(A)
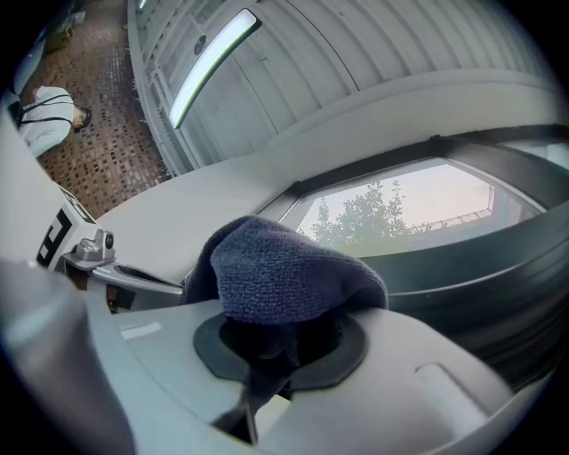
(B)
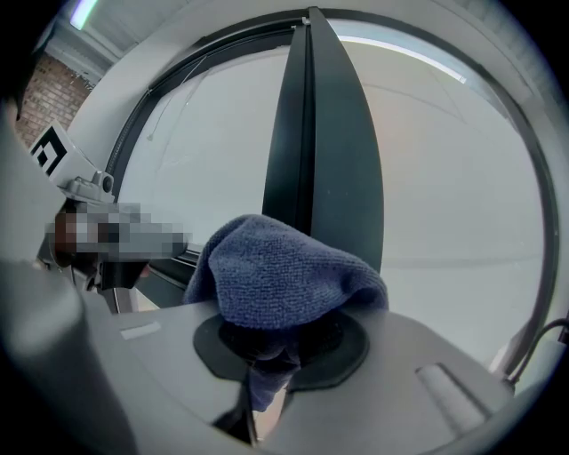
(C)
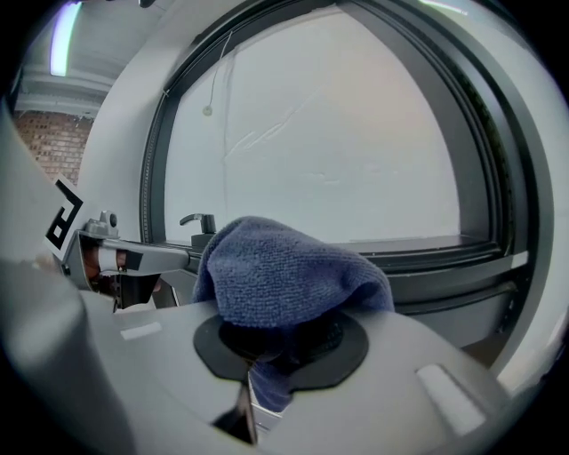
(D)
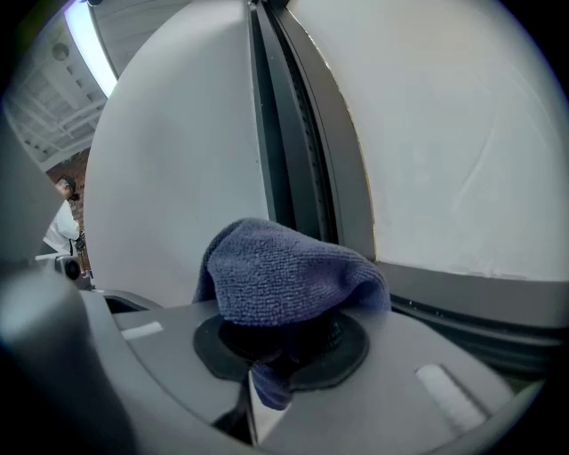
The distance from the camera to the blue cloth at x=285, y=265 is 0.065 m.
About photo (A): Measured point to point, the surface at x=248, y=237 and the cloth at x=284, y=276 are 0.028 m apart.
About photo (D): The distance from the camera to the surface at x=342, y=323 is 0.063 m.
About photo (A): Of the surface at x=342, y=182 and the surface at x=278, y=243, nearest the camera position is the surface at x=278, y=243.
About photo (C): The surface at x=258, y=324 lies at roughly 0.050 m from the camera.
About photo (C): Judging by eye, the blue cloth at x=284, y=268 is 0.060 m from the camera.
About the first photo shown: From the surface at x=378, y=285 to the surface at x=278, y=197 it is 0.693 m.
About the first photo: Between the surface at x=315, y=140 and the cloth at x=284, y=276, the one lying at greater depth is the surface at x=315, y=140.
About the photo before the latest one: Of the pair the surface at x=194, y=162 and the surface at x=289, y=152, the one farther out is the surface at x=194, y=162.
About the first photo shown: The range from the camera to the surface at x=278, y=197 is 0.730 m.
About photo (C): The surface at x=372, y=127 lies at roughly 0.144 m from the camera.
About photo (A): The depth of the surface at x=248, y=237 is 0.071 m.
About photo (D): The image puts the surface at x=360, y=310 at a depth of 0.069 m.
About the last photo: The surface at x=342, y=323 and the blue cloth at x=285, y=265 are 0.048 m apart.
